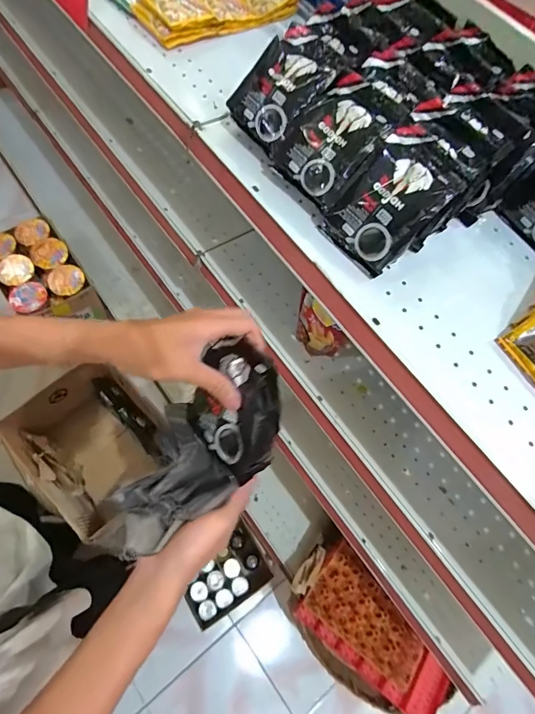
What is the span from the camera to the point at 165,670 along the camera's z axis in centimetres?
115.1

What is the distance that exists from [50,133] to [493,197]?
122.2 centimetres

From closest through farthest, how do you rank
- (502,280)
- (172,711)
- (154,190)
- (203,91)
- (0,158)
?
(502,280)
(203,91)
(154,190)
(172,711)
(0,158)

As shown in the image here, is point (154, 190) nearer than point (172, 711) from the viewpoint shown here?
Yes

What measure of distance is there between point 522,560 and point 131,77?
844mm

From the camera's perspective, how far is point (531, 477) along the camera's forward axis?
0.367m

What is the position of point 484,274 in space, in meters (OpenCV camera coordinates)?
(0.247, -0.094, 0.463)

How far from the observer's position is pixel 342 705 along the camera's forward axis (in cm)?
111.6

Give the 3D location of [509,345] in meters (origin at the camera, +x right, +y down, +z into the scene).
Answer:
(0.248, -0.012, 0.417)

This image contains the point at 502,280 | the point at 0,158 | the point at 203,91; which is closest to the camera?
the point at 502,280

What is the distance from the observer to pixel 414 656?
37.45 inches

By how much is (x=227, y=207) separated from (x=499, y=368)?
0.534 m

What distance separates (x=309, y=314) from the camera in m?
0.618

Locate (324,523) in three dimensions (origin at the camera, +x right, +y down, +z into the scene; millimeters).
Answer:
(159, 468, 1143)

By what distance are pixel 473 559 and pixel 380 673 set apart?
1.889ft

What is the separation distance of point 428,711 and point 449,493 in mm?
698

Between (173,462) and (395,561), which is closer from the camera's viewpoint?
(173,462)

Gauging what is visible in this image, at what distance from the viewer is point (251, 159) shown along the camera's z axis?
500 mm

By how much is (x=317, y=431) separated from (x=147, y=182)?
595 mm

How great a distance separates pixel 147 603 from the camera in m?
0.348

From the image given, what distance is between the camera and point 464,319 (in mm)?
432

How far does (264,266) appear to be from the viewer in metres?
0.719
